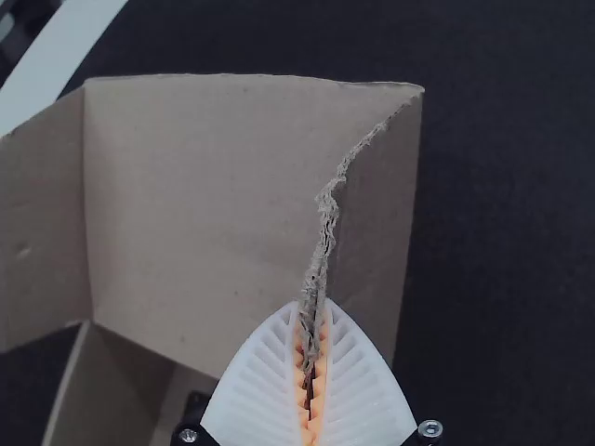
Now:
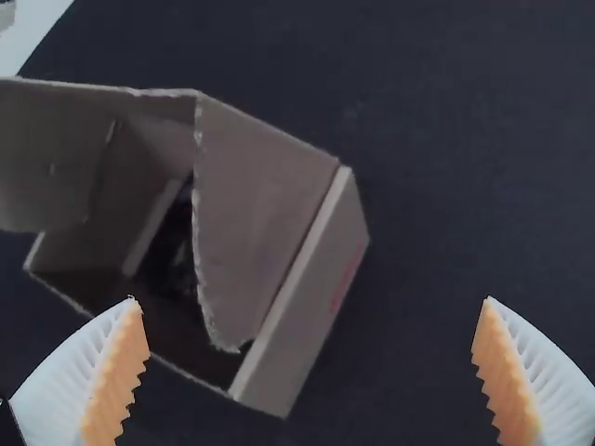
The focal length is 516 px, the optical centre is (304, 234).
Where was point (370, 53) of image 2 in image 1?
[425, 163]
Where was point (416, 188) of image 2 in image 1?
[485, 369]
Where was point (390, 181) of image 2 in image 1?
[453, 361]
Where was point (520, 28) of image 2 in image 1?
out of view
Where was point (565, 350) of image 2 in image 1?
out of view
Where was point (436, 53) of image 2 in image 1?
[509, 160]
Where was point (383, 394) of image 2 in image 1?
out of view
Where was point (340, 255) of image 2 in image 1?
out of view
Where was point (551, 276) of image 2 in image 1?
out of view
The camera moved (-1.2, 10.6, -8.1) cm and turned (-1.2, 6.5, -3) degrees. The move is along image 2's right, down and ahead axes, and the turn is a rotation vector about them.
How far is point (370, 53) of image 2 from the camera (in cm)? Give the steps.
Match in image 1: (425, 163)
Lens distortion: too large to triangulate
Depth ~ 41.5 cm
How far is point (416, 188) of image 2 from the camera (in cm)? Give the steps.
Match in image 1: (485, 369)
Lens distortion: too large to triangulate
Depth ~ 34.9 cm
